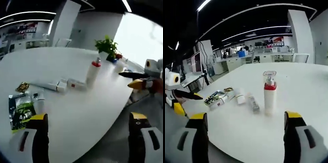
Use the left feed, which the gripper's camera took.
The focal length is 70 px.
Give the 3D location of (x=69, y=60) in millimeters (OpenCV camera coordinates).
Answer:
(-111, -189, 630)

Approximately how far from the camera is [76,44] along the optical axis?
3031 millimetres

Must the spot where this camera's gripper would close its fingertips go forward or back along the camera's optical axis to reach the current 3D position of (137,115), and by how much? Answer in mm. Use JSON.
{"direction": "back", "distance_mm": 44}

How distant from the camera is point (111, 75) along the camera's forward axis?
61.1 centimetres

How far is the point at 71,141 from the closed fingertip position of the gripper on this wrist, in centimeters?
12.3

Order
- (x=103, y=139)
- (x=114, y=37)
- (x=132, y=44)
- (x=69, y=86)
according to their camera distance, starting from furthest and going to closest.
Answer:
(x=114, y=37) > (x=132, y=44) > (x=69, y=86) > (x=103, y=139)

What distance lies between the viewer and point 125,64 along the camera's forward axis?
2.408 ft

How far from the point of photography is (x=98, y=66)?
1.038ft

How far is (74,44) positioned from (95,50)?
1.165 meters

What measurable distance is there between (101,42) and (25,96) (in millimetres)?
1106

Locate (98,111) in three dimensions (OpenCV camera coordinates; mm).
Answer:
(64, 118, 263)

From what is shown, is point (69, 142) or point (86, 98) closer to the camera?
point (69, 142)

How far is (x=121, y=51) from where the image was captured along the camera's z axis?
1932 millimetres

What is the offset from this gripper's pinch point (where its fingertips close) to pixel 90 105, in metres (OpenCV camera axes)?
(0.032, 0.044, 0.159)

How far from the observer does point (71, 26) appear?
223.6 centimetres

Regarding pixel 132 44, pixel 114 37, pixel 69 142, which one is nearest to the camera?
pixel 69 142

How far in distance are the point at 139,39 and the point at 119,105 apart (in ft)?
7.736

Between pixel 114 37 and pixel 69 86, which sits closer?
pixel 69 86

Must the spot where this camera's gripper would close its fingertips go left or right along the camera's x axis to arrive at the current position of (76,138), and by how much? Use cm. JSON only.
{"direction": "left", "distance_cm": 2.2}

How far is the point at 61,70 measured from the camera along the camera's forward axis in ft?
1.490

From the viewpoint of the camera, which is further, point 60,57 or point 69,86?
point 60,57

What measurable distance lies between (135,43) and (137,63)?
2.136 feet

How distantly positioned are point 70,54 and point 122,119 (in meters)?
0.798

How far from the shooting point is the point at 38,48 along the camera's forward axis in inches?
31.51

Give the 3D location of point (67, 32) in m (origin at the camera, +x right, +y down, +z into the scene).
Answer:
(-0.602, -1.931, 2.342)

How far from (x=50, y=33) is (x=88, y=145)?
320.4 centimetres

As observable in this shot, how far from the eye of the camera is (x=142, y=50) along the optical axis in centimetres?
141.4
